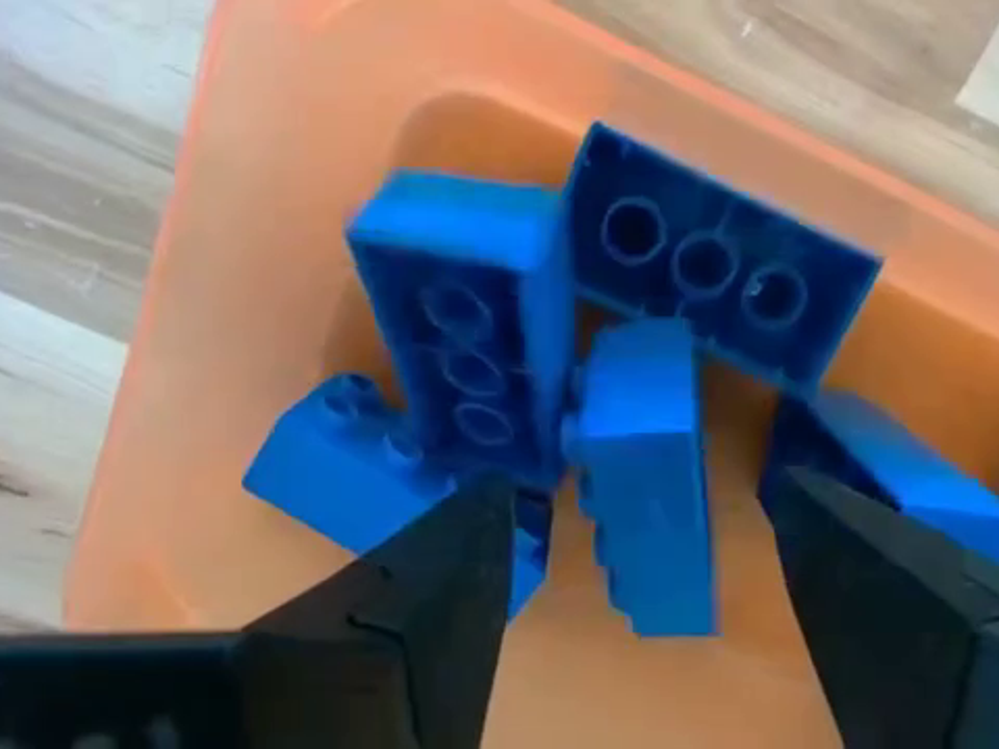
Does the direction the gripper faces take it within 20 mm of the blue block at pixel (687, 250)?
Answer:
No.
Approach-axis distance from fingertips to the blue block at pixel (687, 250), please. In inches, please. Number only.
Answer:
1.2
